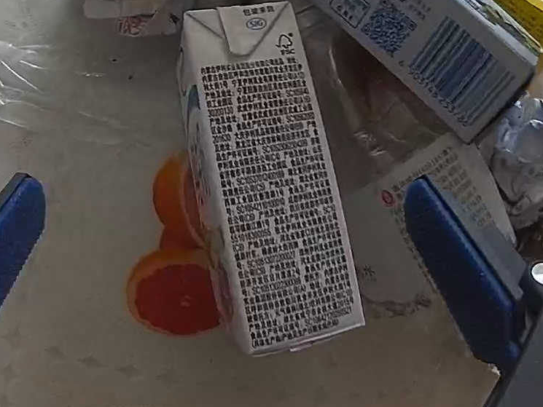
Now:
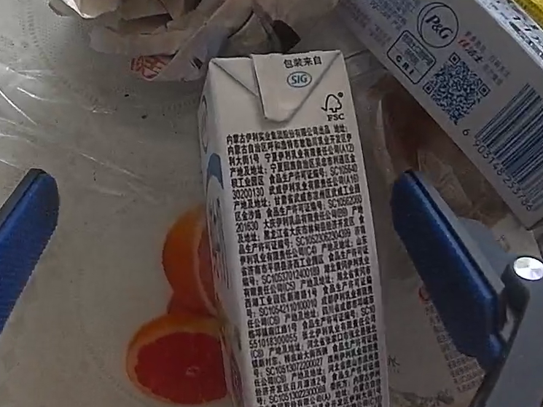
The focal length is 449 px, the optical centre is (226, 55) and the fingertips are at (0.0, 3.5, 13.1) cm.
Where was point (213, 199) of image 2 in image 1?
[193, 130]
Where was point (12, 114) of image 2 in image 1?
[17, 83]
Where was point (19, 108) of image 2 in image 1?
[23, 77]
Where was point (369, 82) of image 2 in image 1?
[320, 33]
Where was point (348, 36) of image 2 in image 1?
out of view
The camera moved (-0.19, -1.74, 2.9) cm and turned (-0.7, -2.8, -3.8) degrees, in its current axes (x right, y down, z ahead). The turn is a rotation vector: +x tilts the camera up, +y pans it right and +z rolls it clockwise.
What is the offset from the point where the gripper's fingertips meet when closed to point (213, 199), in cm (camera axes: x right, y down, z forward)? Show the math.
Match in image 1: (193, 130)
Lens distortion: small
Corrected for the turn = (193, 130) rotated by (0.7, 2.8, 3.8) degrees = (210, 123)
Shift in y = 123 - 199 = -76 px
Pixels from centre = 123 - 55 = 68 px
Depth = (focal length * move down - pixels from centre * move ahead) / shift = (449 * (-1.74) - 68 * 2.9) / (-76) = (-781.26 - 197.2) / (-76) = -978.46 / (-76) = 12.9 cm
Right of the camera ~ -0.4 cm
Down from the camera ~ 4.3 cm
Offset = (right, down, depth) - fingertips = (-0.4, 4.3, 12.9) - (0.0, 3.5, 13.1) = (-0.4, 0.8, -0.2) cm
Would the fingertips close on that exact spot? yes
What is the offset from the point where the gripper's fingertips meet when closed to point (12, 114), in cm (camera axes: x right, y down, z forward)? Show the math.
Match in image 1: (17, 83)
Lens distortion: too large to triangulate
Depth by eye ~ 14.8 cm
Right of the camera ~ -7.7 cm
Down from the camera ~ 2.1 cm
Offset = (right, down, depth) - fingertips = (-7.7, 2.1, 14.8) - (0.0, 3.5, 13.1) = (-7.7, -1.4, 1.7) cm
Would the fingertips close on that exact spot? no
